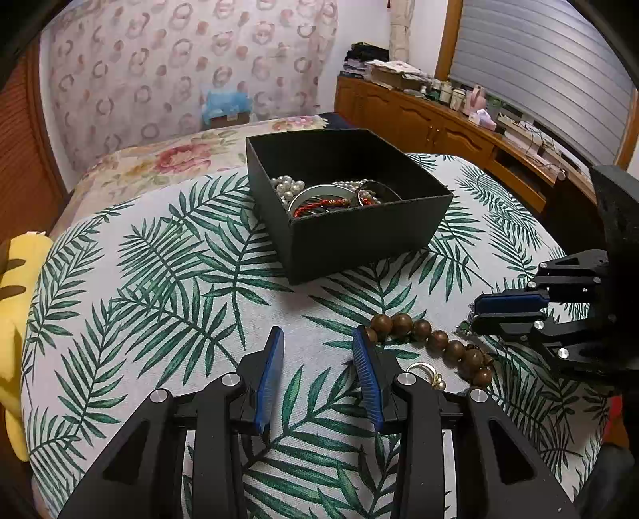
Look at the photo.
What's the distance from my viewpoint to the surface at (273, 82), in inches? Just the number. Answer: 58.9
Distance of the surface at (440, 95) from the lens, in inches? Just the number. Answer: 49.6
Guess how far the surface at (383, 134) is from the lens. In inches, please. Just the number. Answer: 60.5
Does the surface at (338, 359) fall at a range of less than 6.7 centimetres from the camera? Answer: no
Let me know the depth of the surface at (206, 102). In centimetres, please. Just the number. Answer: 139.6
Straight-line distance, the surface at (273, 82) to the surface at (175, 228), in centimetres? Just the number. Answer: 197.6
